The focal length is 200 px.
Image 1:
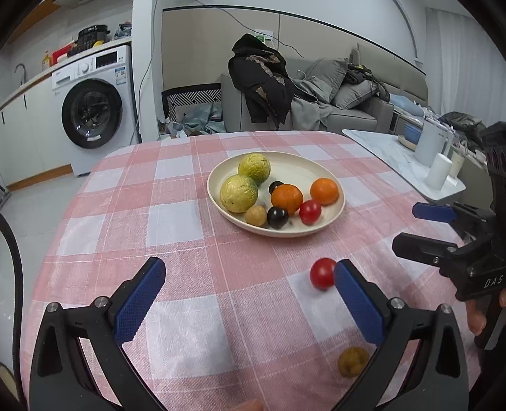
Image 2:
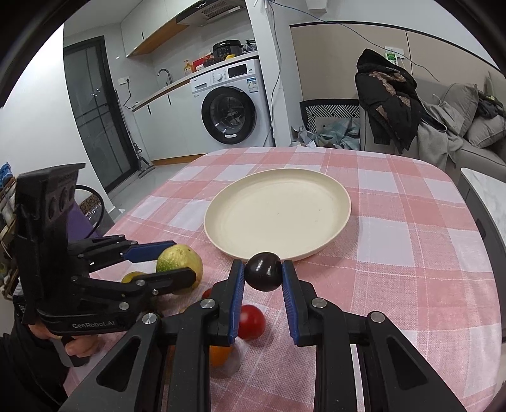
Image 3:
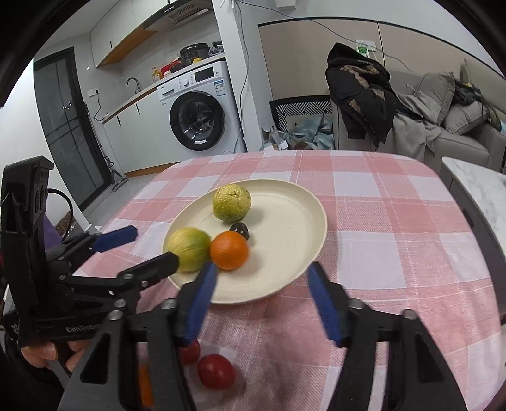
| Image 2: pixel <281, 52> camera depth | 1218 millimetres |
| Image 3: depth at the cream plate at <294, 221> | 253 millimetres |
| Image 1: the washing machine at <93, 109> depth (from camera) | 1053 millimetres |
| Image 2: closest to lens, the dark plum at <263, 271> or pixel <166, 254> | The dark plum at <263, 271> |
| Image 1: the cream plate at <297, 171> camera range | 361 millimetres |
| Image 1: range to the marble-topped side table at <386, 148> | 824 millimetres |
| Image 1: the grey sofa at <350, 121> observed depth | 1291 millimetres |
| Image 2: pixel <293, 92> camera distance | 1519 millimetres |
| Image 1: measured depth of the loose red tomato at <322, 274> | 182 millimetres |
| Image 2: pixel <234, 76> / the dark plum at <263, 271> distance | 1723 millimetres |
